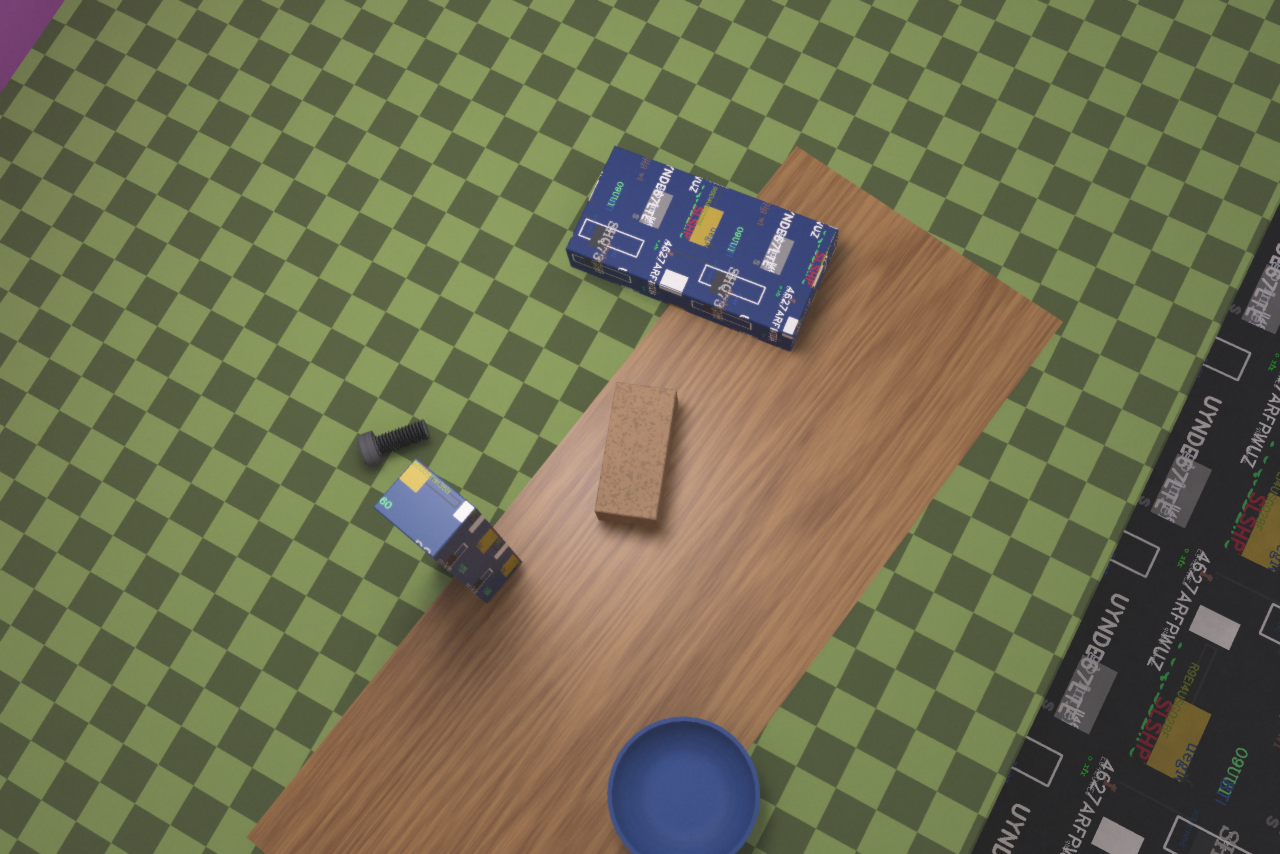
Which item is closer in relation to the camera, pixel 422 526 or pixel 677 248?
pixel 422 526

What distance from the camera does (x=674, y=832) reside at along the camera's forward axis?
1.002m

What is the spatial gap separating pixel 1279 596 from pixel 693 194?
3.112 ft

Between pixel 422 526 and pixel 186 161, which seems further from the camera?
pixel 186 161

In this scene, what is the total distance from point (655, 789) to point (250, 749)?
288 millimetres

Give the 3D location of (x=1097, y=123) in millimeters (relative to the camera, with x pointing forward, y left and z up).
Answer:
(1120, -348, 231)

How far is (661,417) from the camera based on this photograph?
3.441ft

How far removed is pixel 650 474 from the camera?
3.407 ft

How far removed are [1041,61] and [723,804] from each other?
0.610m

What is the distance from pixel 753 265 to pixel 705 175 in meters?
0.103

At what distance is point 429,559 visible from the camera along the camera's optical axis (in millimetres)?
1068

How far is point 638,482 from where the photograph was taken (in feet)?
3.404

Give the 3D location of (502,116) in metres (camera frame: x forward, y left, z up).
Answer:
(1.156, 0.108, 0.244)

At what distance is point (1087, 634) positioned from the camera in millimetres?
1651

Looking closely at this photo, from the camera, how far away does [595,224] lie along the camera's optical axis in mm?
1086

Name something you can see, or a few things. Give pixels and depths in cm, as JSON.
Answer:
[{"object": "box", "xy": [449, 530], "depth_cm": 87.6}, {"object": "bowl", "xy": [683, 790], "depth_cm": 100.9}]

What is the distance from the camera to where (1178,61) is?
112.9cm
